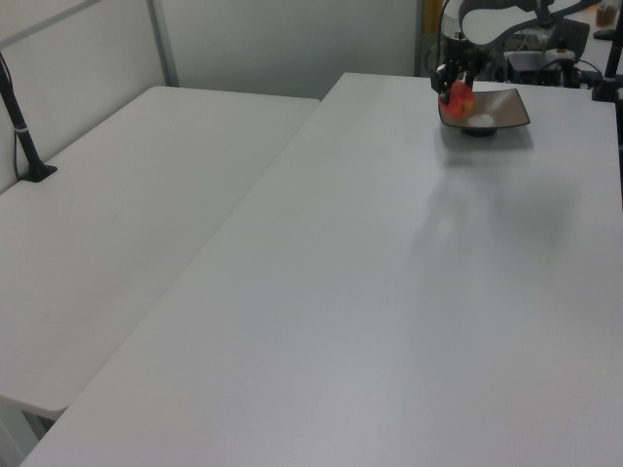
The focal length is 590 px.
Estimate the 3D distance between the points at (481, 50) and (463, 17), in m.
0.255
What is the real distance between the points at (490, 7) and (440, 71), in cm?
25.4
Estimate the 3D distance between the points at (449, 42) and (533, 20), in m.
0.258
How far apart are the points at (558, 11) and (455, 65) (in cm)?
32.4
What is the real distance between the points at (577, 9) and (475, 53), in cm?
30.5
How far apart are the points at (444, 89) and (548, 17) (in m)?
0.352
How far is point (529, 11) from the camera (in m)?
0.983
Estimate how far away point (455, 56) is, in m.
1.239
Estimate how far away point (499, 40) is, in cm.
105.1
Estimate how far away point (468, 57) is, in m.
1.237
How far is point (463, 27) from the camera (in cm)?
106.5
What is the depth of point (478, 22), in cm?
103.6
